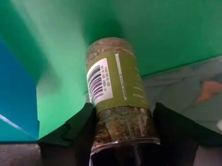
Prompt: How far away from the viewer does the surface at [188, 106] sit, in centimetres?
Response: 16.1 cm.

Prompt: Give me the depth of the surface at [79, 13]. Answer in centimetres.
Response: 12.3 cm.

Prompt: Is the surface at [156, 133] nearer the camera than the surface at [66, 104], or is it the reverse?
Response: The surface at [156, 133].

